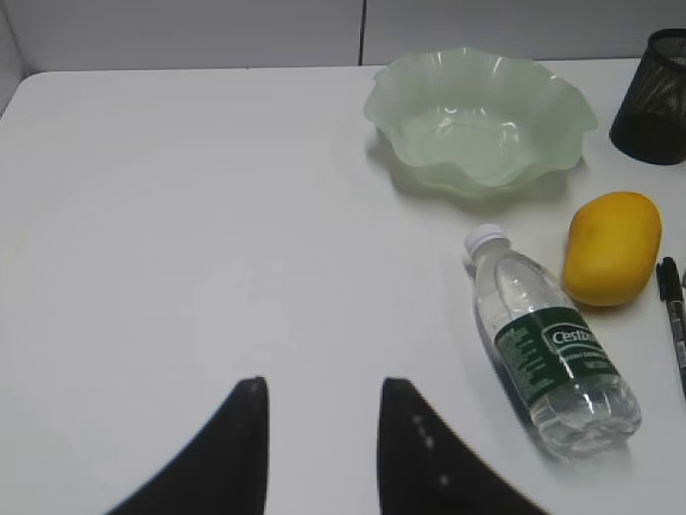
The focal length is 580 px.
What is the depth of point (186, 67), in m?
0.70
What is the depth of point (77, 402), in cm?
39.2
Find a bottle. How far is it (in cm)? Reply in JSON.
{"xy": [577, 397], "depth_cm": 34.6}
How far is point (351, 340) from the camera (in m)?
0.43
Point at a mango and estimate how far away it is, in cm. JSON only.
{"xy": [614, 232], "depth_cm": 43.8}
